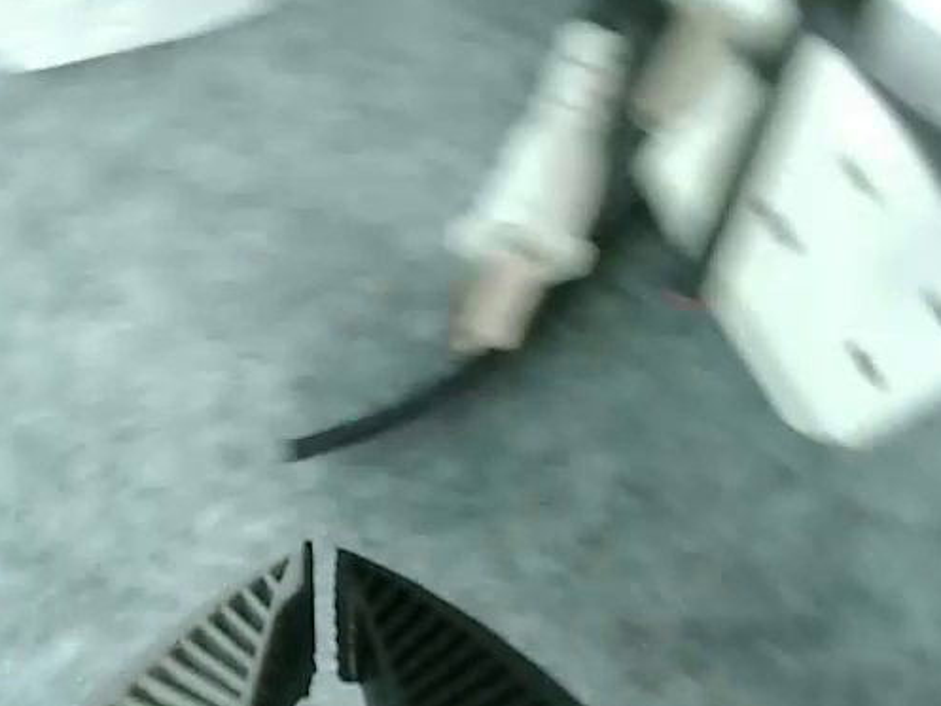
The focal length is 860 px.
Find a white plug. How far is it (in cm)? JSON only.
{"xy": [525, 231], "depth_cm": 11.2}
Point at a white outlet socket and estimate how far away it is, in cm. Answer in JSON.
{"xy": [854, 290], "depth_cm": 10.7}
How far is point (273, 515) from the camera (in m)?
0.135
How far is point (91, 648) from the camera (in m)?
0.140
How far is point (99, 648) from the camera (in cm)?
14.0
